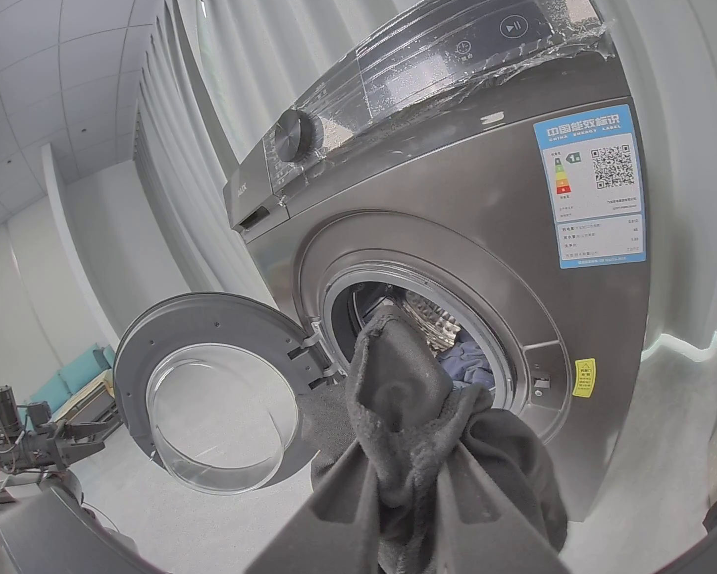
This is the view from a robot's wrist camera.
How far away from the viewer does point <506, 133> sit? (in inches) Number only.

5.6

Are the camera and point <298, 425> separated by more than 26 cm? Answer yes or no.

yes

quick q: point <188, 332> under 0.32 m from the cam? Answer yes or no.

no

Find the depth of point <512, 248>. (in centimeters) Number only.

18.1

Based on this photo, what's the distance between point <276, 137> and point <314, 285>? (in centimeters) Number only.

23.0

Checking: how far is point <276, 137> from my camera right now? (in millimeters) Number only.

278

